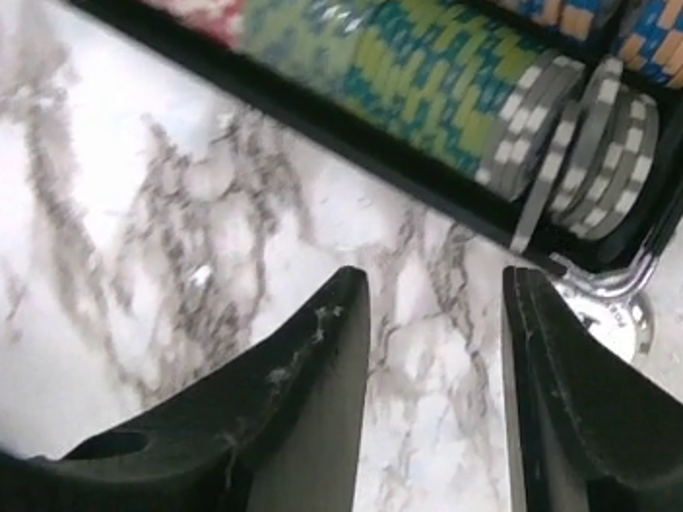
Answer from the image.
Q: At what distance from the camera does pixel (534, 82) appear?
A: Looks like 19.5 centimeters.
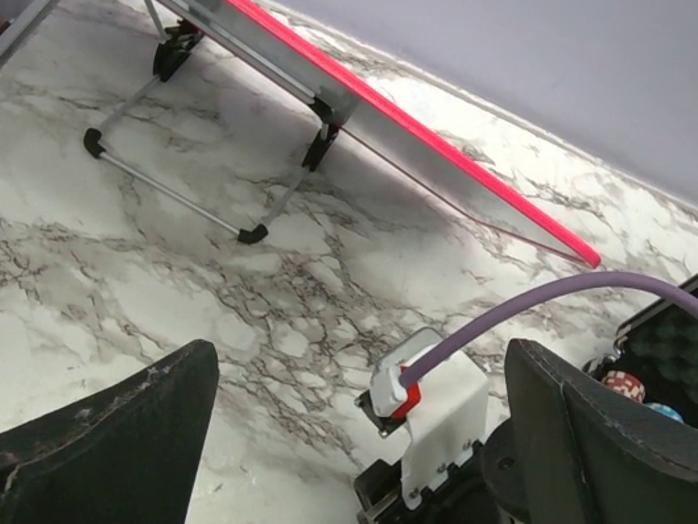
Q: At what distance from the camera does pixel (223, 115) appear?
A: Looks like 52.8 centimeters.
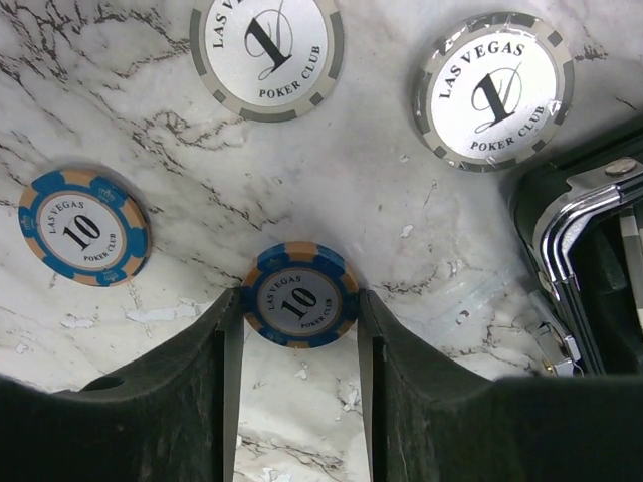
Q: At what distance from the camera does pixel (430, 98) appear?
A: Looks like 11.3 centimeters.
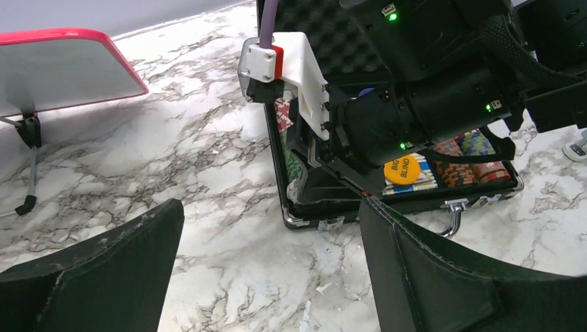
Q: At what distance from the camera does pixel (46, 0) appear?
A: Looks like 48.7 centimeters.
